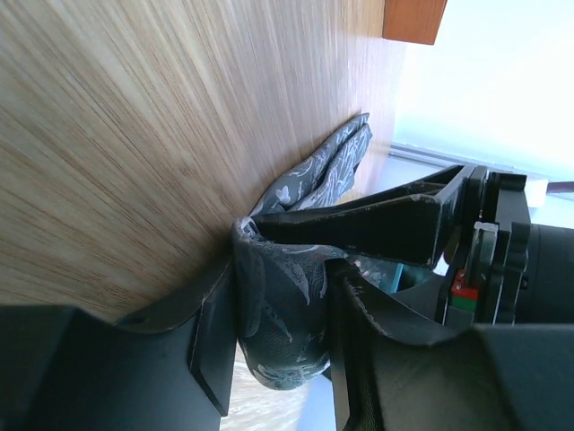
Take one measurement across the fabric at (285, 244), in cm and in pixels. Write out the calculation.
Physical size ≈ 4.1 cm
Edge pixels: (231, 234), (345, 256)
Apparent size = sqrt((345 - 231)^2 + (256 - 234)^2) = 116 px
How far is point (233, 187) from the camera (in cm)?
13.4
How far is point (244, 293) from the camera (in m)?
0.12
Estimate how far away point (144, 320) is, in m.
0.07
